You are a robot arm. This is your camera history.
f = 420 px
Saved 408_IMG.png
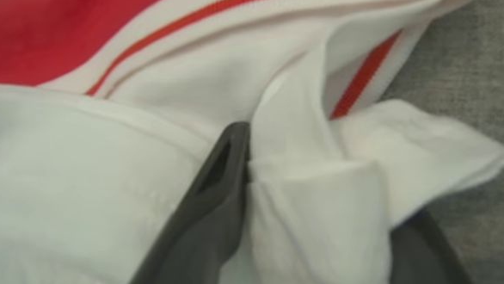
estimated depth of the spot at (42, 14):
4.6 inches
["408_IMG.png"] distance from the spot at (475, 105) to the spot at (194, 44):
2.4 inches
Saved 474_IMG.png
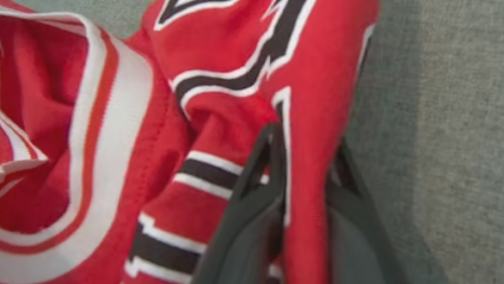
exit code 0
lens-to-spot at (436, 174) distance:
4.3 inches
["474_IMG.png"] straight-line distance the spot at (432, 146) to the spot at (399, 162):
0.4 inches
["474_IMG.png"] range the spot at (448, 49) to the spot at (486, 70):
0.5 inches
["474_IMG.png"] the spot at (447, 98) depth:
4.5 inches
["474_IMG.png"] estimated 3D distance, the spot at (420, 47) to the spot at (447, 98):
0.7 inches
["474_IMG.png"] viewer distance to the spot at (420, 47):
4.8 inches
